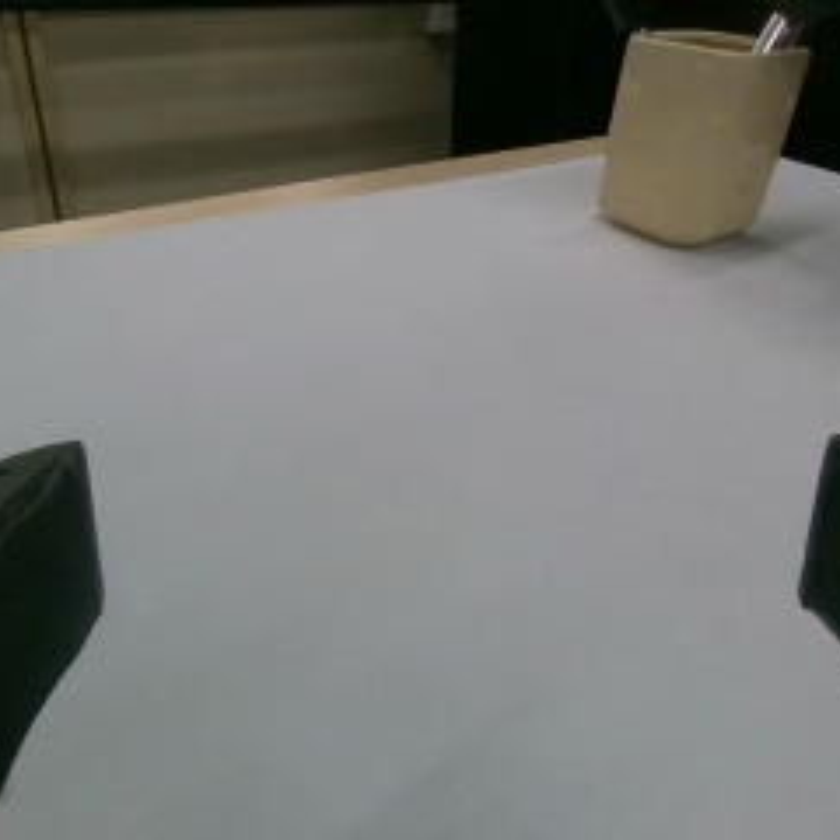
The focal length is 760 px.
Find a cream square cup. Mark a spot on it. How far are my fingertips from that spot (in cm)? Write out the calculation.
Where the fingertips would meet: at (440, 471), depth: about 11.4 cm
Cream square cup: at (705, 96), depth: about 40.5 cm
Forward = object depth - fingertip depth = 40.5 - 11.4 = 29.1 cm
Right of the fingertips: about 16.7 cm
Down from the fingertips: about -18.2 cm
Total distance = sqrt(forward^2 + right^2 + down^2) = sqrt(29.1^2 + 16.7^2 + (-18.2)^2) = 38.2 cm
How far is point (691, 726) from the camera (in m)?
0.186
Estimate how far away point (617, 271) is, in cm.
42.3
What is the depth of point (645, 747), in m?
0.180
